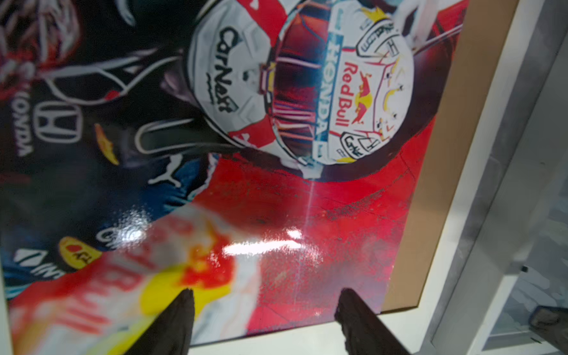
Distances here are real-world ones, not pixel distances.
The distance from the point at (75, 341) to the point at (489, 331) is thirty-one centimetres.
The distance from the point at (144, 196) to the point at (17, 117) is five centimetres.
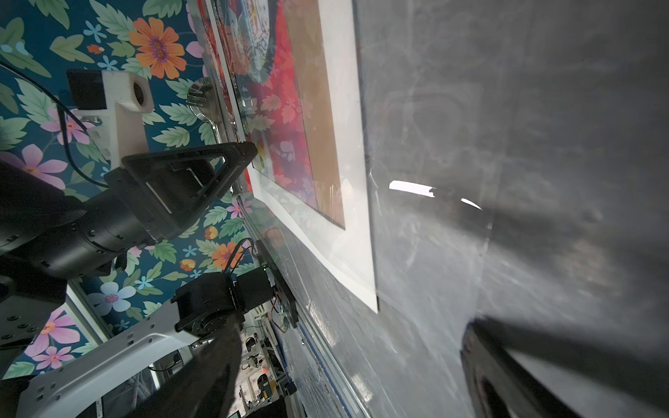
The distance from the point at (544, 315) to the point at (347, 269) is twelve centimetres.
The distance from the point at (458, 250) to the point at (139, 138) is twenty-eight centimetres.
